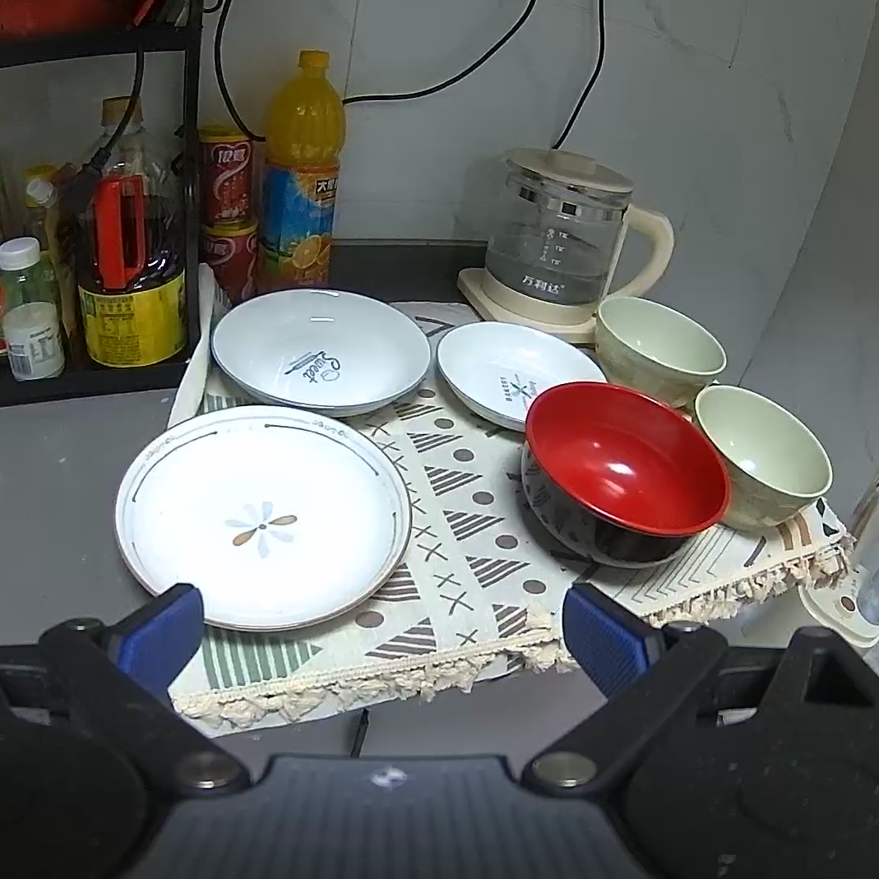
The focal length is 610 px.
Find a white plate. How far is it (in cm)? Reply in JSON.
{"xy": [281, 514], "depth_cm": 43.7}
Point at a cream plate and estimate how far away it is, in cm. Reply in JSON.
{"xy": [497, 366], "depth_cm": 62.7}
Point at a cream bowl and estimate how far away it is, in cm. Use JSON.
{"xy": [779, 469], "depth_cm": 52.3}
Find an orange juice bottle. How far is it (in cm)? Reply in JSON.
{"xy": [304, 121], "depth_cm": 54.3}
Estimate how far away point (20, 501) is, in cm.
41.7
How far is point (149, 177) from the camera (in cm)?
44.3
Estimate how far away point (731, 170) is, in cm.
83.9
